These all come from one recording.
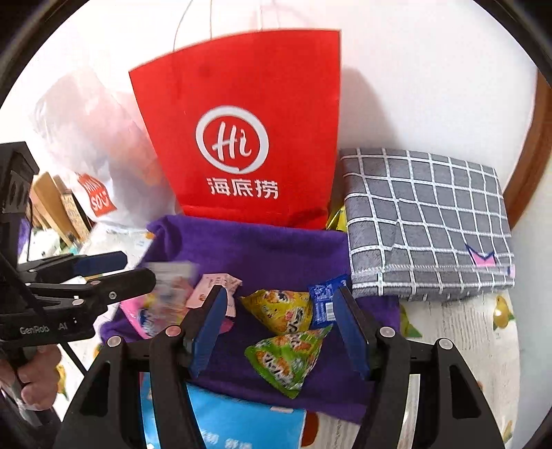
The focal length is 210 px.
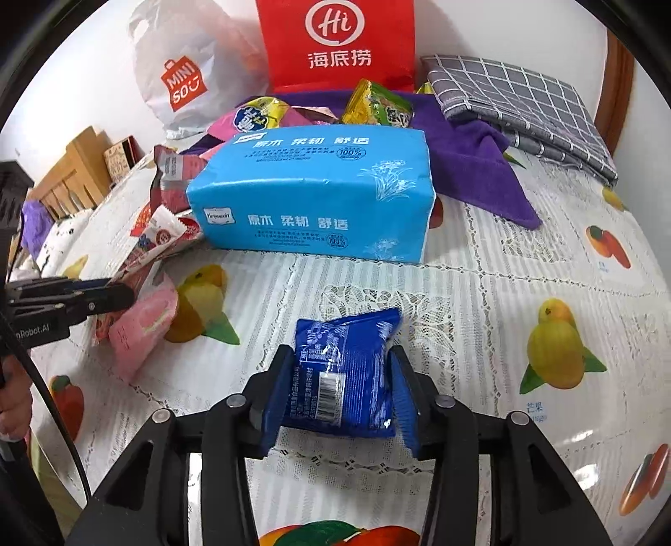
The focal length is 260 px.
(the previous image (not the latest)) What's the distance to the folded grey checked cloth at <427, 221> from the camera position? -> 24.9 cm
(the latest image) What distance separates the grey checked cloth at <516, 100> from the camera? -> 25.2 cm
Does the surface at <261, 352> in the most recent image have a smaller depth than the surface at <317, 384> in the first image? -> yes
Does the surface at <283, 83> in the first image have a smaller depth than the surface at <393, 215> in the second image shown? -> no
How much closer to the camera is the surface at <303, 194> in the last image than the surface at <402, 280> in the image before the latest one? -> 7.1 cm
